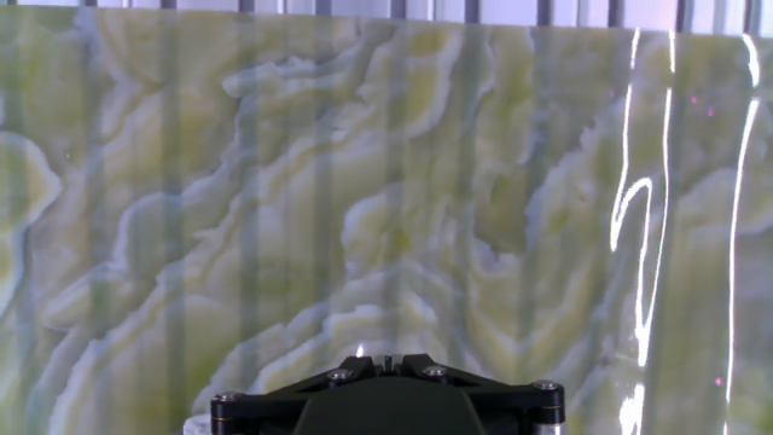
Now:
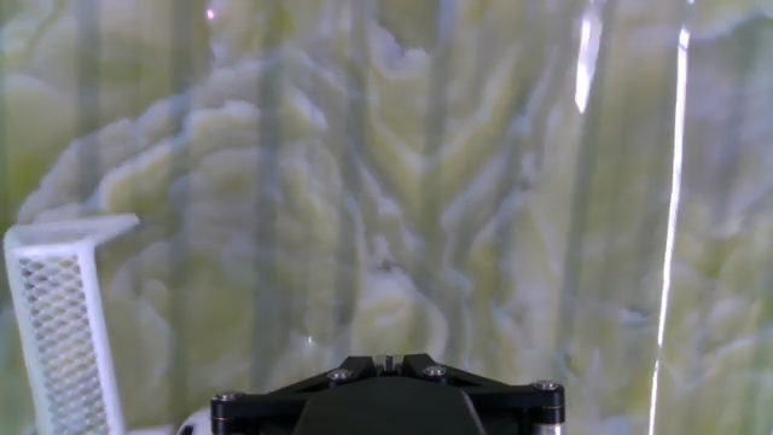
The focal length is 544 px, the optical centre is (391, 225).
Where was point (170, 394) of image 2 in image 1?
out of view
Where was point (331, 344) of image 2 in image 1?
out of view
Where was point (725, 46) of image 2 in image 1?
[756, 240]
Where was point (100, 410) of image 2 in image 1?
out of view
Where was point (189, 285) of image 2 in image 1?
out of view
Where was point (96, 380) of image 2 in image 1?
out of view
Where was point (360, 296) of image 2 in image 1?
out of view
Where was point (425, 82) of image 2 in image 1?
[515, 279]
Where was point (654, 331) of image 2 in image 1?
out of view
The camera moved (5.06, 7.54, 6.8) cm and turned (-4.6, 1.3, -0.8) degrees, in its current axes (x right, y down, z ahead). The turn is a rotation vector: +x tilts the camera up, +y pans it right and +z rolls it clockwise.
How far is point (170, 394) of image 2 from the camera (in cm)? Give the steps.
Same point in image 1: out of view, so can't triangulate
Estimated depth ~ 27.7 cm
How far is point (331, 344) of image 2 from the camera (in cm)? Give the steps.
Same point in image 1: out of view, so can't triangulate
Estimated depth ~ 28.2 cm
